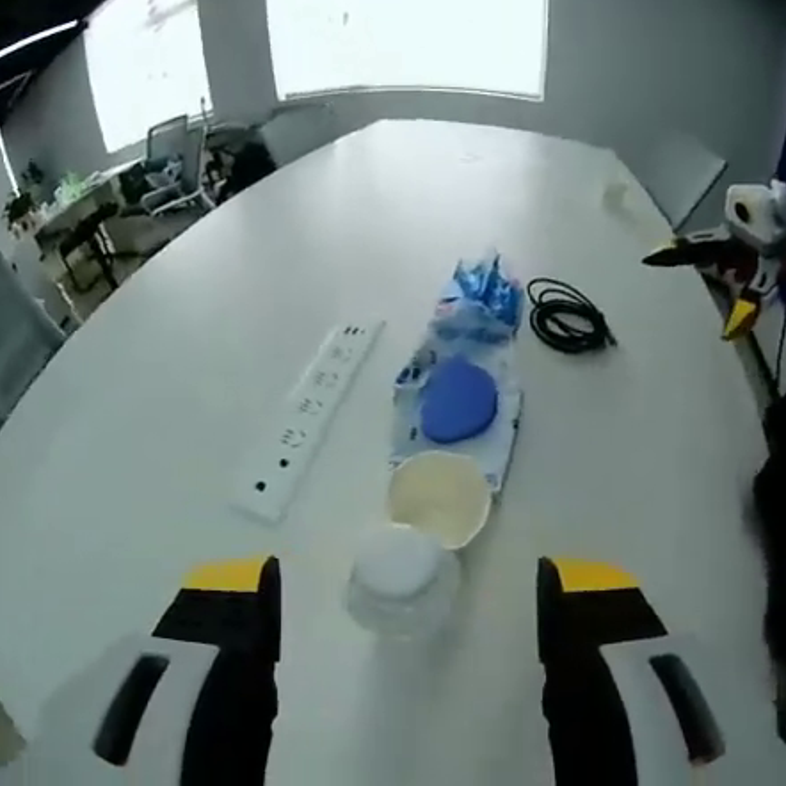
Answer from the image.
Operator: If a spotlight sweeping sideways lit the paper cup first and then the white power strip, which way was it moving, right or left?
(1) left
(2) right
Robot: 1
Operator: In image coordinates where x increases rightward, what sign, negative or positive, does the horizontal displacement from the paper cup to the white power strip have?
(1) positive
(2) negative
Robot: 2
Operator: If the gripper ignored the item closer to the image's top edge, which of the white power strip or the blue pack would it pick?
(1) the blue pack
(2) the white power strip
Robot: 2
